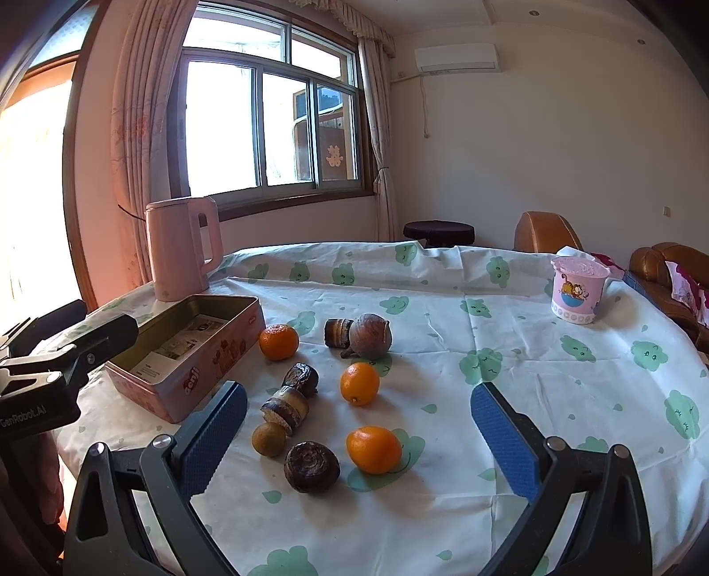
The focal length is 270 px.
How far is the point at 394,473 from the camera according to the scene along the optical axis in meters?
0.164

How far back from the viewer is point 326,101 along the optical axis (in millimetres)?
1789

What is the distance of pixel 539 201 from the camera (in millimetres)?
1874

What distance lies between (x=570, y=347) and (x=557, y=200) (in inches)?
91.04

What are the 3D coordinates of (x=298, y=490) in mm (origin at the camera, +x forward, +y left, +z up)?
(145, 38, -120)

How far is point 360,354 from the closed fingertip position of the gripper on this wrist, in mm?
156

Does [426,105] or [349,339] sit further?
[426,105]

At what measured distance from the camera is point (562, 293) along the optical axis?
32.9 cm

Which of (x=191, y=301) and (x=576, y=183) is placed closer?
(x=191, y=301)

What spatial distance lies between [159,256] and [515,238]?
2069mm

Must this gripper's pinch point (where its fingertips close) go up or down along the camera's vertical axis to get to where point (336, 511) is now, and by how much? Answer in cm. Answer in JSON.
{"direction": "down", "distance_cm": 9.6}

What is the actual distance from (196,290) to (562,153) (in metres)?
2.685

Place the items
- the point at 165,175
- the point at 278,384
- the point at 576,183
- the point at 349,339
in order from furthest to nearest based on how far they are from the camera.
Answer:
the point at 576,183 > the point at 165,175 > the point at 349,339 > the point at 278,384

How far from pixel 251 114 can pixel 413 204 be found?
1.732 m

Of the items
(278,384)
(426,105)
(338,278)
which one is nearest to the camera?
(278,384)

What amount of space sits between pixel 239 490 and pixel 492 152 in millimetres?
2655

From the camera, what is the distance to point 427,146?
221.2 centimetres

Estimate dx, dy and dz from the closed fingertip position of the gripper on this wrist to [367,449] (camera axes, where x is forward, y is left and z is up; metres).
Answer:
(0.028, -0.005, -0.056)

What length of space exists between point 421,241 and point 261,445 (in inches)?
93.38

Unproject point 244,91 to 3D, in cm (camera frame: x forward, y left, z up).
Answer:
(117.9, 69.7, 132.2)

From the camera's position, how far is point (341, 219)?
6.859ft

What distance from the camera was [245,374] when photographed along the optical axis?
0.908 ft

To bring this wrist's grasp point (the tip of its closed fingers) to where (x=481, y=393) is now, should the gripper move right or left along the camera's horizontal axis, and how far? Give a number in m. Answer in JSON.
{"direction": "right", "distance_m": 0.049}

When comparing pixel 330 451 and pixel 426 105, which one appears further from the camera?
pixel 426 105

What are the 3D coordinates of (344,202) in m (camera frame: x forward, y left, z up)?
(2.077, 0.103, 0.824)

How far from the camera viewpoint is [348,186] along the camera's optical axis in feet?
7.188

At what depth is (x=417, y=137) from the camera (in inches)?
87.38
